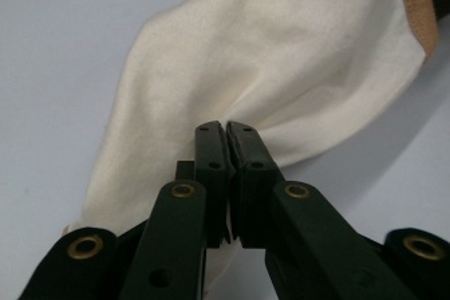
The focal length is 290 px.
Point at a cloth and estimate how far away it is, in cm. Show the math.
Location: (288, 58)
Edges: (105, 133), (431, 2)
Apparent size = sqrt((431 - 105)^2 + (133 - 2)^2) = 351 px
Physical size ≈ 13.9 cm
Distance = focal length * physical size / apparent size = 290 * 13.9 / 351 = 11.5 cm
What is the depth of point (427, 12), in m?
0.115
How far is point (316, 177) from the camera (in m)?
0.140
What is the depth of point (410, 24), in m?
0.114
